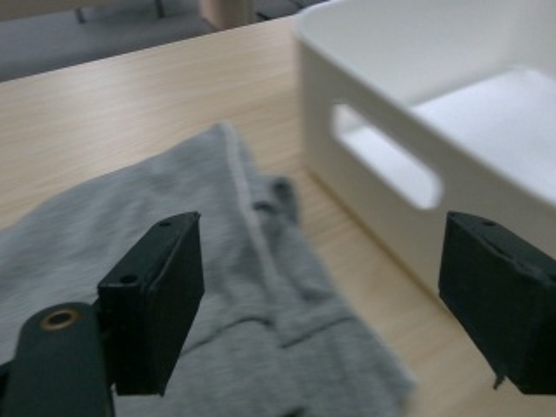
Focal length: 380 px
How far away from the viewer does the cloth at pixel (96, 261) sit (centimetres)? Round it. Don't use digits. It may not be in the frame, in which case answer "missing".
twenty-one centimetres

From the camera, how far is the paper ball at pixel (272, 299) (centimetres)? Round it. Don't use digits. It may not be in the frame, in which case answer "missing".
missing

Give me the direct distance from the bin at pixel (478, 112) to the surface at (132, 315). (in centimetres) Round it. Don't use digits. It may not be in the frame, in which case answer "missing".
thirty-three centimetres

